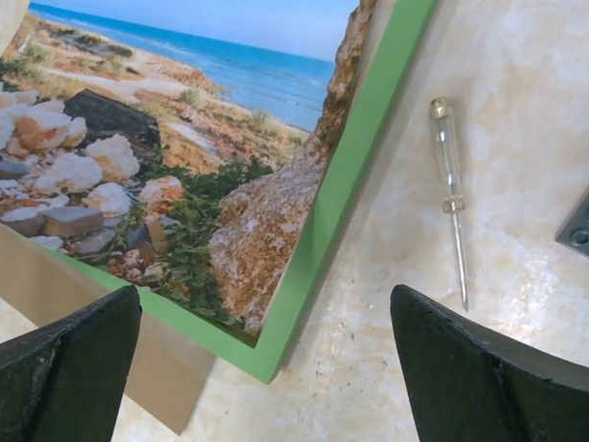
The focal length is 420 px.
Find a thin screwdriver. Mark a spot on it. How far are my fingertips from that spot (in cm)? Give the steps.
Where the fingertips would meet: pixel (265, 293), depth ≈ 14.9 cm
Thin screwdriver: pixel (443, 125), depth ≈ 27.2 cm
Forward = object depth - fingertip depth = 27.2 - 14.9 = 12.3 cm
Right of the fingertips ≈ 11.3 cm
Down from the fingertips ≈ -9.2 cm
Total distance = √(forward² + right² + down²) = √(12.3² + 11.3² + (-9.2)²) = 19.1 cm
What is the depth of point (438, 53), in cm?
27.5
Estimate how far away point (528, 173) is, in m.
0.260
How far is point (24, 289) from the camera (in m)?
0.435
